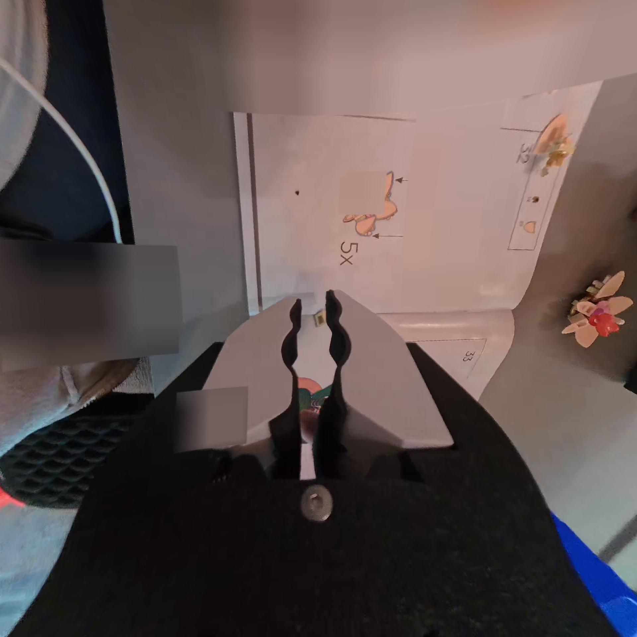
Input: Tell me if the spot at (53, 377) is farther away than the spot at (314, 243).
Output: yes
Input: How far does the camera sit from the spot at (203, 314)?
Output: About 15.5 centimetres.
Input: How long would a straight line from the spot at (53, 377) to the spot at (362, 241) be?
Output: That's roughly 21.9 centimetres.
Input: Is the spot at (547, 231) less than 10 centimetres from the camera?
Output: no
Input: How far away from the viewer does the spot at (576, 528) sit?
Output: Close to 34.7 centimetres.
